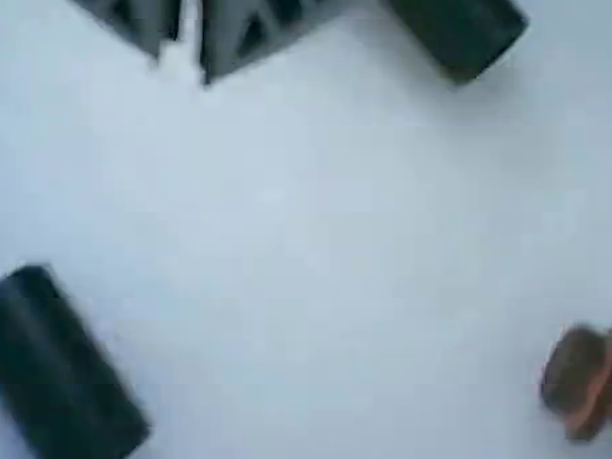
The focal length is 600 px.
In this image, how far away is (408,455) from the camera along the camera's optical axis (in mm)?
263

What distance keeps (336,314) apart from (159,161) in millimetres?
97

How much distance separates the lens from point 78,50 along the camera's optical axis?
0.255 metres

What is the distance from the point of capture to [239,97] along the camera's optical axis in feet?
0.839

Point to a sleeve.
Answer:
[458,7]

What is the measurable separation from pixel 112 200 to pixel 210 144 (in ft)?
0.150

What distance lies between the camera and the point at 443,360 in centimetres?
26.2

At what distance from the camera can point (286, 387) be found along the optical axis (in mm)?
261

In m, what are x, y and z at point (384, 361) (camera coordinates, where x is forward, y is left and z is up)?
(0.261, -0.034, -0.058)

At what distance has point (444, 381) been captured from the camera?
0.860ft

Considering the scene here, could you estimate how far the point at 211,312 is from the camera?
25.9 centimetres

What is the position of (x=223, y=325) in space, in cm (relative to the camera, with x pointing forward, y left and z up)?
(25.9, 3.5, -4.1)

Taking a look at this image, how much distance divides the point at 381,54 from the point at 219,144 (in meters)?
0.078

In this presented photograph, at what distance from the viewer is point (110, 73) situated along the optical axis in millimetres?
255
